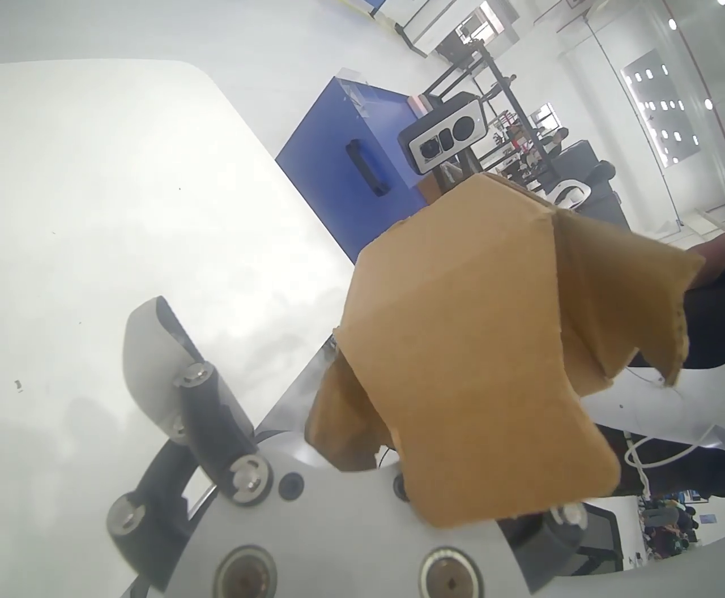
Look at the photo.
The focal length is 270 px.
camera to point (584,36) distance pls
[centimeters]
427.7 centimeters
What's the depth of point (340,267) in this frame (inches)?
23.3 inches
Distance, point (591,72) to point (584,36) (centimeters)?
64.5 centimeters
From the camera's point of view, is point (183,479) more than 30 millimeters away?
yes
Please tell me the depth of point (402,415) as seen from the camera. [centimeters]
6.1 centimeters
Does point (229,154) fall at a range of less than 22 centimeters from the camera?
no
